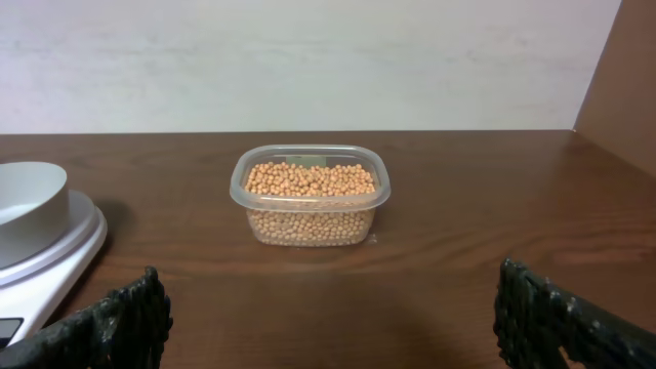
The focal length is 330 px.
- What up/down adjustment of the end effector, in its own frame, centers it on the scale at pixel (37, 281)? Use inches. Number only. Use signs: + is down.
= 4.7
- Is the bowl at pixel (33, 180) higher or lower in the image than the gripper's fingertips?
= higher
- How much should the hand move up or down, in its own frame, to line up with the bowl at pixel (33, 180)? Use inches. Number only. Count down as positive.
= 2.4
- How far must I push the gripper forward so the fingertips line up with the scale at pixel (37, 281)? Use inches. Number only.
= 5.7
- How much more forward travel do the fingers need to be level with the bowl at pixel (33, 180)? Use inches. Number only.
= 8.7
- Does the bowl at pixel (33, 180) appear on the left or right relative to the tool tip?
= left
